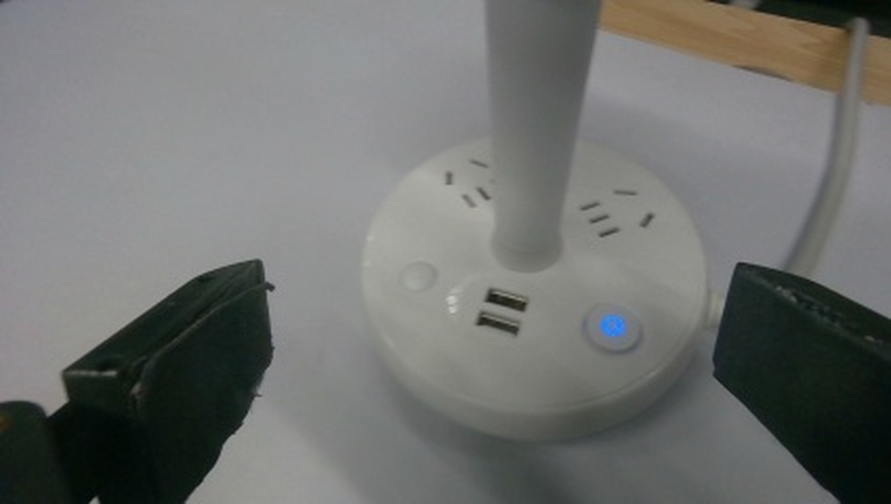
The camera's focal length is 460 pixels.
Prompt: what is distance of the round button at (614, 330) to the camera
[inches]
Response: Estimated at 5.3 inches.

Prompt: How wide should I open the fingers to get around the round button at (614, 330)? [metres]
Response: roughly 0.016 metres

